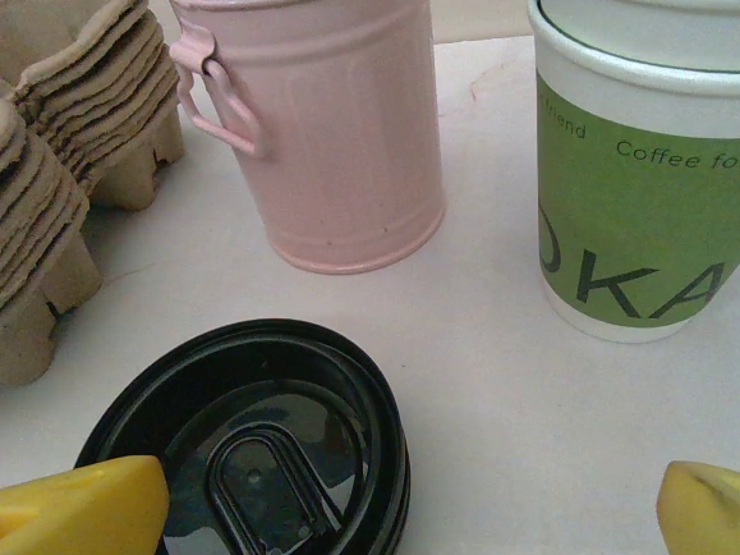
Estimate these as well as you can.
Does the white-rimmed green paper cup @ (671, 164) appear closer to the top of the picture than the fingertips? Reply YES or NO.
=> YES
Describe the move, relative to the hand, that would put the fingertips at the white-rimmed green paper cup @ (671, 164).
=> Right: 0.061m, up: 0.049m, forward: 0.053m
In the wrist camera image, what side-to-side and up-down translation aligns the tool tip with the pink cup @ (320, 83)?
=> Left: 0.030m, up: 0.063m
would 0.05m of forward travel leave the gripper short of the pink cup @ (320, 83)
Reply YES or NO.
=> YES
